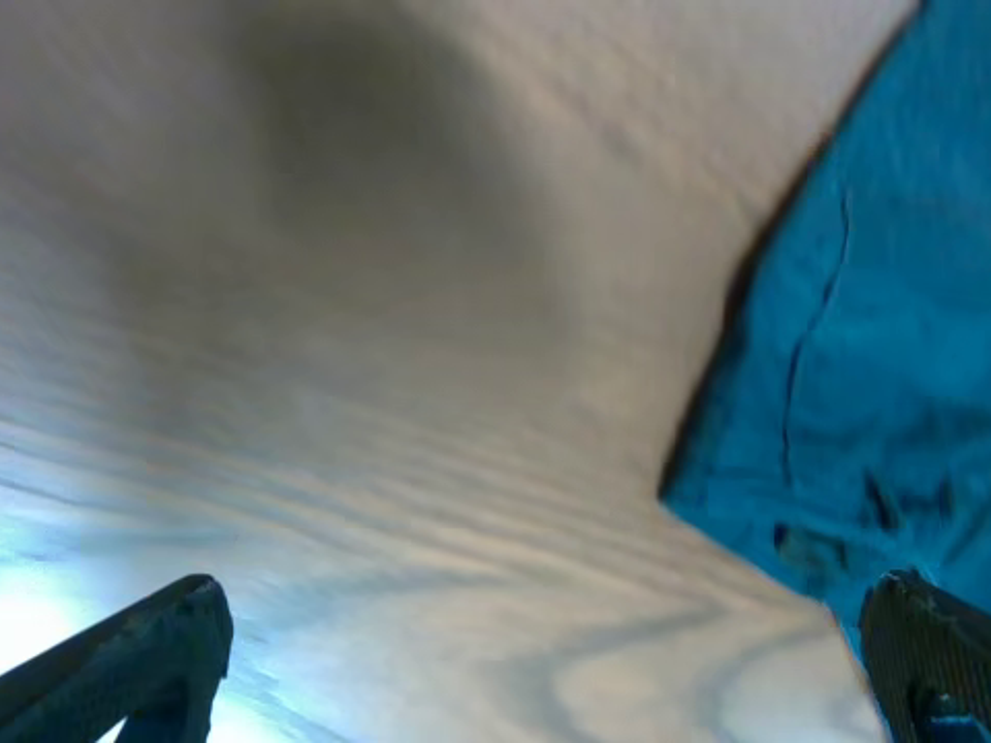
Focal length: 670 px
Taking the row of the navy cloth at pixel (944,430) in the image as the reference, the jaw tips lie below it.
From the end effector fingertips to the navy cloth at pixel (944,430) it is 37.1cm.
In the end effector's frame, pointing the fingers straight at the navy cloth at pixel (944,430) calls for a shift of 23.0cm right and 12.8cm down.
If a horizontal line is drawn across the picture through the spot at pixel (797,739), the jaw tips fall above it.
